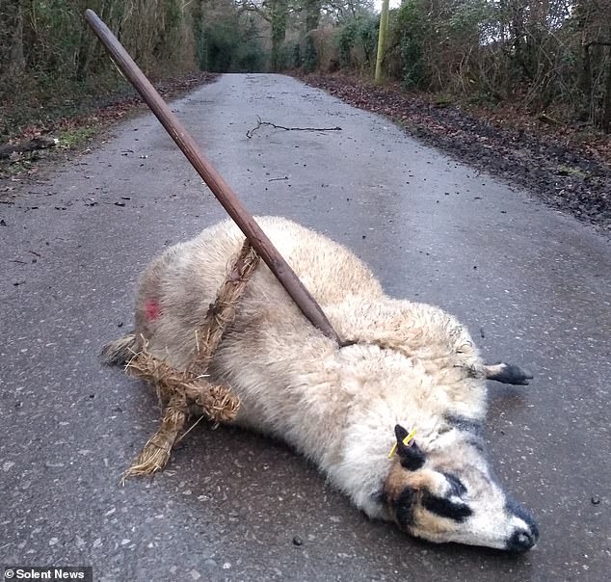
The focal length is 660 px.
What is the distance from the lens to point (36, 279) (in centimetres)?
504

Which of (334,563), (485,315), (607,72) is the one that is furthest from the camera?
(607,72)

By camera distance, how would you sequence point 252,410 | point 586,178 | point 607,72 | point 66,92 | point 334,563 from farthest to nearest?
point 66,92 → point 607,72 → point 586,178 → point 252,410 → point 334,563

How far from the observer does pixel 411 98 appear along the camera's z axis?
747 inches

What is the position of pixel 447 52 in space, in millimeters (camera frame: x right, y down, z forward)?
(3812, -6396, 17750)

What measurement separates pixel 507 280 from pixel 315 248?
2.27 meters

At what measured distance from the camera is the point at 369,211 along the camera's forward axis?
723 cm

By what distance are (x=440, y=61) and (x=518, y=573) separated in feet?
58.0

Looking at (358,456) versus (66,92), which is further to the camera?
(66,92)

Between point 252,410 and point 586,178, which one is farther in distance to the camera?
point 586,178

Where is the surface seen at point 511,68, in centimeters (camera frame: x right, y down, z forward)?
(451, -487, 1452)

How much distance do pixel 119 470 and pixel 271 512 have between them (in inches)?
28.7

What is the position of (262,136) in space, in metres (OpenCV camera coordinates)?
(-0.78, -2.83, 12.10)

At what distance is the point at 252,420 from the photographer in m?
3.01

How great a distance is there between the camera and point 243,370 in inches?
117

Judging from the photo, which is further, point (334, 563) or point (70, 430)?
point (70, 430)

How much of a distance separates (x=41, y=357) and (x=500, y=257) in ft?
12.8

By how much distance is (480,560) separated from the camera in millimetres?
2477

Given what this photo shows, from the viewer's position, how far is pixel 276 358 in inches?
115

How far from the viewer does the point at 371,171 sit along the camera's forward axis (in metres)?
9.30

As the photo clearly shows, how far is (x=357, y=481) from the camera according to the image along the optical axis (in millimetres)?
2617

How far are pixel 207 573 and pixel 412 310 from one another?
153 cm

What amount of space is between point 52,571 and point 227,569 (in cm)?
63
